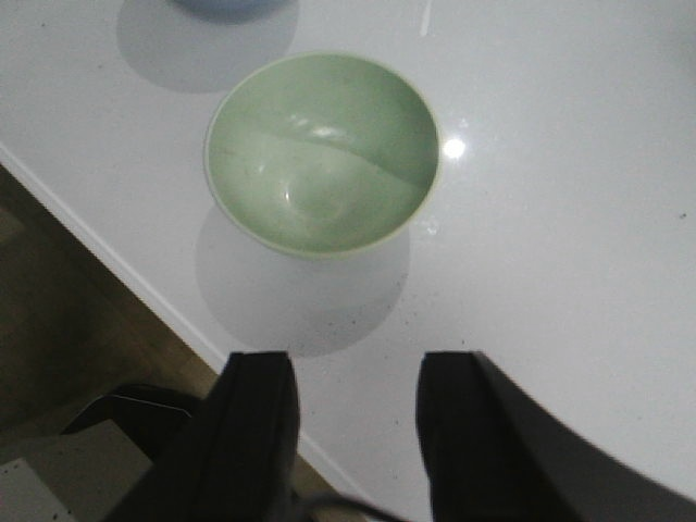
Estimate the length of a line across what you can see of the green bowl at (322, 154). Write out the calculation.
Physical size: about 12.7 cm
Opposite edges: (206, 155), (437, 155)
Apparent size = 437 - 206 = 231 px
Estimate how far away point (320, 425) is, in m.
0.30
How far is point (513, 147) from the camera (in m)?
0.37
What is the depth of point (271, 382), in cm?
10.0
